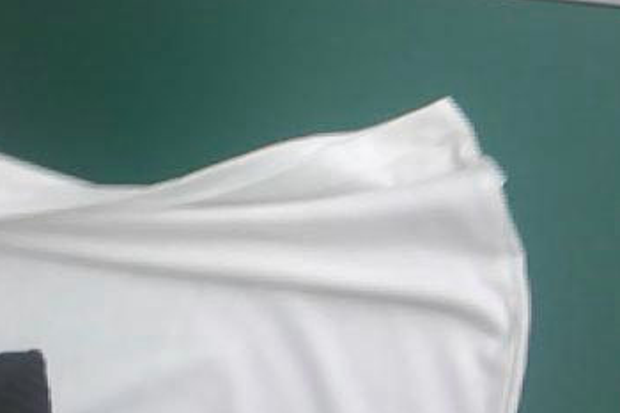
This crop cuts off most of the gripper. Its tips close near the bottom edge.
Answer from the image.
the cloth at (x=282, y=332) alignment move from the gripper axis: Left by 2.5 cm and down by 14.5 cm
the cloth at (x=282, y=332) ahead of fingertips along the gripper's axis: 26.6 cm
